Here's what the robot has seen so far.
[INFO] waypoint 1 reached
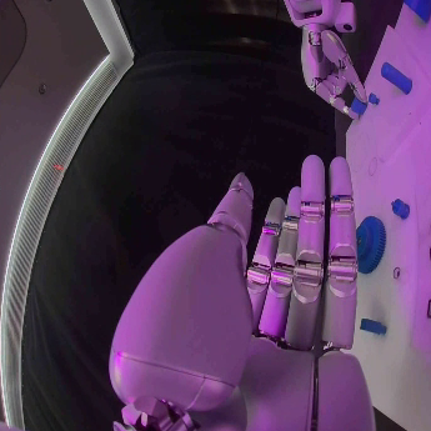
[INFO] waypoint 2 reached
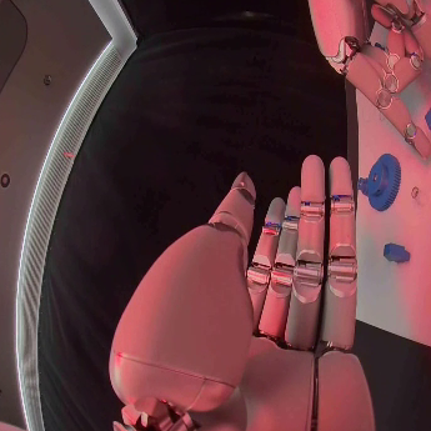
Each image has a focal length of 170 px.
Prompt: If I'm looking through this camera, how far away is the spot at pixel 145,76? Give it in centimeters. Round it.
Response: 96 cm.

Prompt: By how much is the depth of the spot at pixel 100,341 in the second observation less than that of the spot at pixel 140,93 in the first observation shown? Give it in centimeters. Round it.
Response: 36 cm.

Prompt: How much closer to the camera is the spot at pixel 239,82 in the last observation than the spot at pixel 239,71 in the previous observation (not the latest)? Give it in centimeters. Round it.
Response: 12 cm.

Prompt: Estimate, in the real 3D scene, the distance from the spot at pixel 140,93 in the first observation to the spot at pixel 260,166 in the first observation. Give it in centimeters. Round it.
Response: 91 cm.

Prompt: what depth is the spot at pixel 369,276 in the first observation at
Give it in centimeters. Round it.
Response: 15 cm.

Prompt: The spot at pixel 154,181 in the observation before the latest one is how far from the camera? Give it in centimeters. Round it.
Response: 74 cm.

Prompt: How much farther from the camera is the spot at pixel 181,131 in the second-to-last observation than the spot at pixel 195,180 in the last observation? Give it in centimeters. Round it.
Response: 12 cm.

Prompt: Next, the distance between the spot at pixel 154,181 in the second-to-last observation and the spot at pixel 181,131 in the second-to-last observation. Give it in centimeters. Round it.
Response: 24 cm.

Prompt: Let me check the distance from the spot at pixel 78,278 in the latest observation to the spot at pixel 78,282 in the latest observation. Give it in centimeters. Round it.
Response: 2 cm.

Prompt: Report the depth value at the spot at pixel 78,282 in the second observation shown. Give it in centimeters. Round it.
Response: 74 cm.

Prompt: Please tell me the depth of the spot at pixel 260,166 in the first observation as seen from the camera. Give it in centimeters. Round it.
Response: 68 cm.

